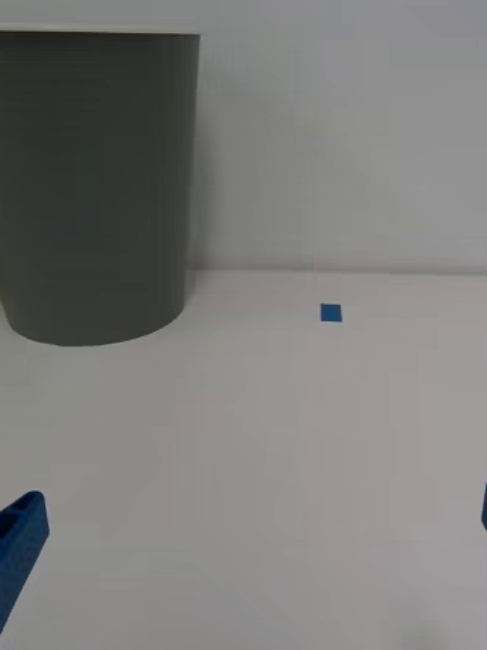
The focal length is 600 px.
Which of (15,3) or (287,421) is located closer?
(287,421)

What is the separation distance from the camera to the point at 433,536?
0.972 ft

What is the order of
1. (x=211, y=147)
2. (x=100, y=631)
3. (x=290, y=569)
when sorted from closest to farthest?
(x=100, y=631), (x=290, y=569), (x=211, y=147)

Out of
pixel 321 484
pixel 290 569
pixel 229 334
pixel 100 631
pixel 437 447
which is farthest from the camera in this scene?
pixel 229 334

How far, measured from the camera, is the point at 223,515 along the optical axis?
1.016 feet

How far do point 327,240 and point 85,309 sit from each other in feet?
0.909

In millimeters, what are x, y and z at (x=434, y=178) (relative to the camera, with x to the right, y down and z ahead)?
(192, -146, 589)

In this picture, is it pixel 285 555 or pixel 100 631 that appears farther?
pixel 285 555

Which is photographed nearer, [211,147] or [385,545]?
[385,545]

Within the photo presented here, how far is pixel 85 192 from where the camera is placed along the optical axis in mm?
419

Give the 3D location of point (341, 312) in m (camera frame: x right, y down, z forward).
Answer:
(0.090, -0.011, 0.544)

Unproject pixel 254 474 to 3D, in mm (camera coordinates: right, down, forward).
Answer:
(6, 86, 339)

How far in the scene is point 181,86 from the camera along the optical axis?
0.433 metres

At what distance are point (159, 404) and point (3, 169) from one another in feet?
0.634

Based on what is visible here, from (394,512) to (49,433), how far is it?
0.700 feet

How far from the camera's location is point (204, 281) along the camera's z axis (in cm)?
61.2

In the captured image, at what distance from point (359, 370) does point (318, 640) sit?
0.233 metres

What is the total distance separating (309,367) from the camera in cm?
45.2

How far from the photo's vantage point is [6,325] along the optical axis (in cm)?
51.4

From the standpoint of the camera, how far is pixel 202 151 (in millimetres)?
587

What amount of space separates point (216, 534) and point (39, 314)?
0.253 meters

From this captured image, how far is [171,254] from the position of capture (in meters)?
0.489

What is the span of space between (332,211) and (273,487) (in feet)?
1.173
